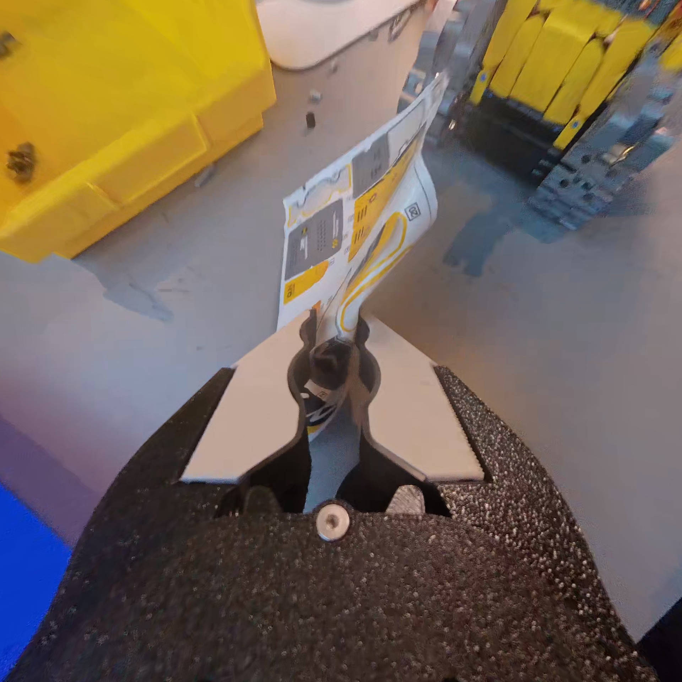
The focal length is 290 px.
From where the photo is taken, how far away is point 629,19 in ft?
0.44

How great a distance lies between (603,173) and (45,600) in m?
0.37

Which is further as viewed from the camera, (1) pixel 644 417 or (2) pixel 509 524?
(1) pixel 644 417

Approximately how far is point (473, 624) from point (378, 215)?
0.11 metres

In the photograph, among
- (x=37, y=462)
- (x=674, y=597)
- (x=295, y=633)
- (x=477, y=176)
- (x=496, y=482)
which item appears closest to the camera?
(x=295, y=633)

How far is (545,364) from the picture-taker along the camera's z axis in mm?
184

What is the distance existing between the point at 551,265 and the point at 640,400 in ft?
0.33

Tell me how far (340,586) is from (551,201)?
24.0cm

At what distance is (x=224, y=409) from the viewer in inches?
3.15

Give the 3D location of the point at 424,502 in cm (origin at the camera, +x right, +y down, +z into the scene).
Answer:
(1.8, 3.4, 6.1)

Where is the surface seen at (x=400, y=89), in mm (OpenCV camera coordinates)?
(52, -219, 249)

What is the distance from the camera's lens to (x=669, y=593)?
150 mm

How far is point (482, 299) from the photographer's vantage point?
0.20 meters

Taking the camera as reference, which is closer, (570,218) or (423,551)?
(423,551)

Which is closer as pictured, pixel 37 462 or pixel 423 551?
pixel 423 551

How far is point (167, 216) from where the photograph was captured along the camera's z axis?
0.731ft

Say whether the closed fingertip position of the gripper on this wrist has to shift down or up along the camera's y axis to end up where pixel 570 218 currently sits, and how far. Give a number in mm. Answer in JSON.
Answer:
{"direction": "up", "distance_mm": 67}

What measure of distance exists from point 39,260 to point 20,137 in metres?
0.16

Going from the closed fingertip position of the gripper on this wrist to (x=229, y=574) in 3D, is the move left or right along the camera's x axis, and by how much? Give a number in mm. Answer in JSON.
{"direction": "left", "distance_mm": 18}

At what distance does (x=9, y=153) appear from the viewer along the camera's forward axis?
0.756 ft

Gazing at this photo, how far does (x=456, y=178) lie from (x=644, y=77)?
117 millimetres

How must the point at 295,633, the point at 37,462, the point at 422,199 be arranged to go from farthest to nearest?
the point at 37,462, the point at 422,199, the point at 295,633

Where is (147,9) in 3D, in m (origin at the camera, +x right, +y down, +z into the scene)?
(-0.179, -0.306, 0.264)

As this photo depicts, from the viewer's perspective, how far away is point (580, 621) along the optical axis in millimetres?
43

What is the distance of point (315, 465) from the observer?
17.3 centimetres

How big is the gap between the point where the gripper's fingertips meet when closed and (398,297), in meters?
0.06

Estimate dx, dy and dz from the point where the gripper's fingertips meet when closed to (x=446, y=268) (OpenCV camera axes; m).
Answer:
(0.075, -0.037, 0.052)
